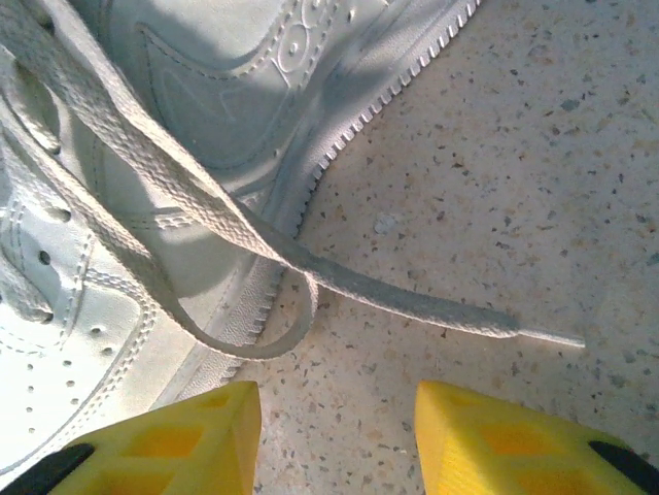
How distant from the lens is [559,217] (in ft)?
0.409

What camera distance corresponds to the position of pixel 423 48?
14.7cm

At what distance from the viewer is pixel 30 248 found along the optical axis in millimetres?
94

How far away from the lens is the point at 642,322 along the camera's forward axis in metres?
0.111

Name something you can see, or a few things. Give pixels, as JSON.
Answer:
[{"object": "loose lace", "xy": [412, 300]}]

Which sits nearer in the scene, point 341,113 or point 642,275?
point 642,275

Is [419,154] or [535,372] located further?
[419,154]

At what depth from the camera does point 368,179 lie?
0.151 meters

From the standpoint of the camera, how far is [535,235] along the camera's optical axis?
0.126m

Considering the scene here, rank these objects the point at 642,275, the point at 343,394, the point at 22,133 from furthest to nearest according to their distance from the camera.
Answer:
the point at 343,394, the point at 642,275, the point at 22,133

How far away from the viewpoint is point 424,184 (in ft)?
0.469

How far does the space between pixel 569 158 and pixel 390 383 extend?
3.63 inches

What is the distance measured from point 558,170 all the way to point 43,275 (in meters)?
0.148

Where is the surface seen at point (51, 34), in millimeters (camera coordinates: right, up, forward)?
(-57, 44, 82)

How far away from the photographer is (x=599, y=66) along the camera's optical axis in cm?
13.0

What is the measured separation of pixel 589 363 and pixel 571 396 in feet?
0.035

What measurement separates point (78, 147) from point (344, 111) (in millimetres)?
88

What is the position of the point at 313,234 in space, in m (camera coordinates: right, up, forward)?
(-0.007, 0.007, 0.155)
